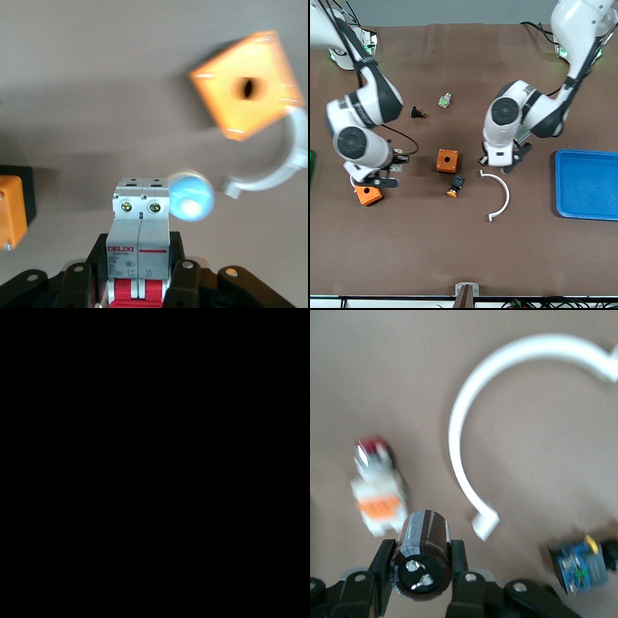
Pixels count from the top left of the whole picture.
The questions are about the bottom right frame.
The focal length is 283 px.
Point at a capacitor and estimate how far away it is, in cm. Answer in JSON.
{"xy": [422, 550], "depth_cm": 12.9}
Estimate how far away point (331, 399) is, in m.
0.249
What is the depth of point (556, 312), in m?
0.233
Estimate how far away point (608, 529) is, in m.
0.265
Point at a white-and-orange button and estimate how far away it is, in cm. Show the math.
Pixel: (377, 488)
Edge pixels: (365, 440), (390, 528)
Apparent size = √((390 − 365)² + (528 − 440)²) = 91 px
True size ≈ 7.8 cm
Distance = focal length × true size / apparent size = 283 × 7.8 / 91 = 24.3 cm
